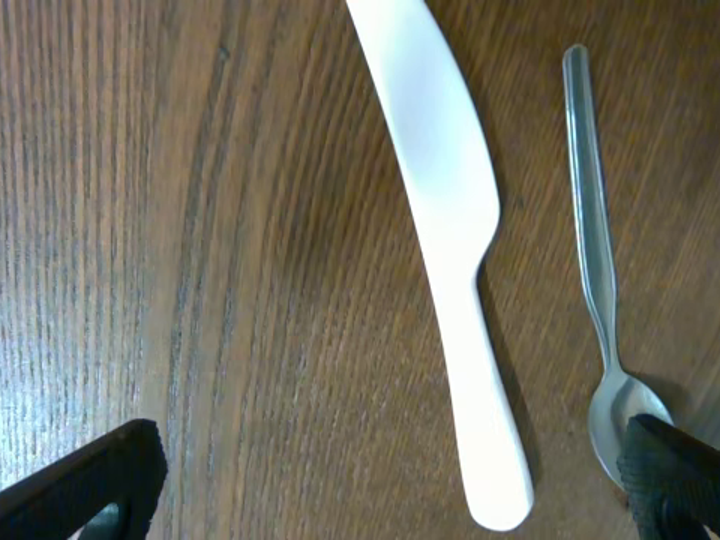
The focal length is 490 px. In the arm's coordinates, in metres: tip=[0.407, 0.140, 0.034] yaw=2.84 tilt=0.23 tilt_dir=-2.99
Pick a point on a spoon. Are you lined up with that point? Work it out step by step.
Spoon: at (602, 270)
Spot straight below the gripper: (360, 337)
Gap right in the image ≈ 0.071 m
Gap up in the image ≈ 0.016 m
Image right, in the arm's axes = (cos(yaw), sin(yaw)) = (cos(2.84), sin(2.84)) = (-0.955, 0.297)
Image up, in the arm's axes = (-sin(yaw), cos(yaw)) = (-0.297, -0.955)
Move = gap right * image right + gap up * image up = 0.071 * (-0.955, 0.297) + 0.016 * (-0.297, -0.955) = (-0.073, 0.006) m
Target = tip + move = (0.407, 0.140) + (-0.073, 0.006) = (0.334, 0.146) m
Length of the move = sqrt((-0.073)^2 + 0.006^2) = 0.073 m
Lined up (within 0.02 m)? 0.073 >= 0.02, so no
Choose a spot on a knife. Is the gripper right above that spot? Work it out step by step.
Knife: at (455, 225)
Spot straight below the gripper: (360, 337)
Gap right in the image ≈ 0.025 m
Gap up in the image ≈ 0.032 m
Image right, in the arm's axes = (cos(yaw), sin(yaw)) = (cos(2.84), sin(2.84)) = (-0.955, 0.297)
Image up, in the arm's axes = (-sin(yaw), cos(yaw)) = (-0.297, -0.955)
Move = gap right * image right + gap up * image up = 0.025 * (-0.955, 0.297) + 0.032 * (-0.297, -0.955) = (-0.033, -0.023) m
Target = tip + move = (0.407, 0.140) + (-0.033, -0.023) = (0.374, 0.117) m
Length of the move = sqrt((-0.033)^2 + (-0.023)^2) = 0.040 m
Lined up (within 0.02 m)? 0.040 >= 0.02, so no
